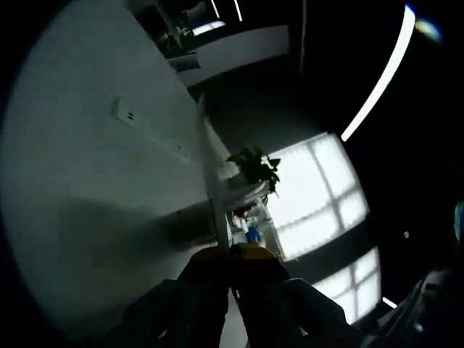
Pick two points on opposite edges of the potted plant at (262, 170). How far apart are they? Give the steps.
Real size ~ 33.6 cm
Edge pixels: (243, 148), (275, 185)
Size in pixels = sqrt((275 - 243)**2 + (185 - 148)**2) = 49 px
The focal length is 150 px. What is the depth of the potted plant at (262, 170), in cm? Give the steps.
Depth = focal length * real size / size in pixels = 150 * 33.6 / 49 = 102.9 cm
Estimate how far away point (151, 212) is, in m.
0.209
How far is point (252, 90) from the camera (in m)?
2.838
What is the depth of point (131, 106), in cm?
24.0
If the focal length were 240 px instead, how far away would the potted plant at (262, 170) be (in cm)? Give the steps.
Depth = focal length * real size / size in pixels = 240 * 33.6 / 49 = 164.6 cm
